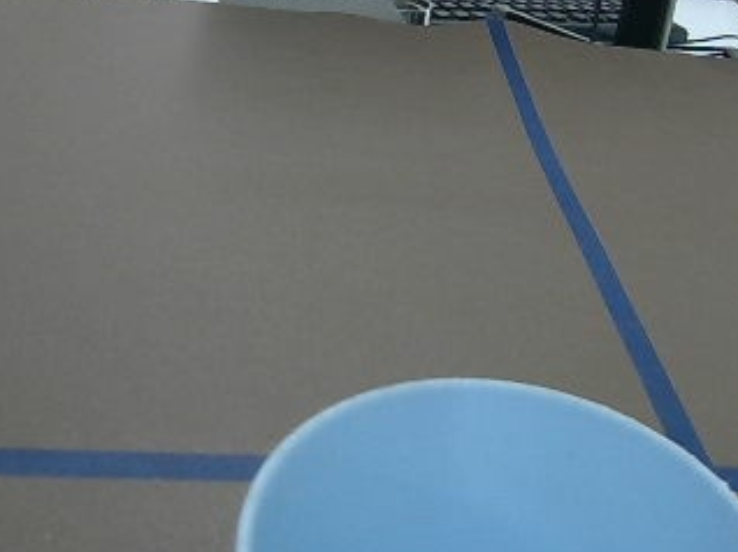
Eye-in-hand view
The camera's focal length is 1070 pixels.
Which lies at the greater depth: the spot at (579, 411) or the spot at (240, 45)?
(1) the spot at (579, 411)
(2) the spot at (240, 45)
2
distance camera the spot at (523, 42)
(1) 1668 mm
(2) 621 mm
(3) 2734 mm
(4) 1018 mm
2
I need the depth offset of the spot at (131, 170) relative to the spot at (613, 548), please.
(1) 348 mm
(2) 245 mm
2
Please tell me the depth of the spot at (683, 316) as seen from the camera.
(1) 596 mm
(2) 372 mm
2
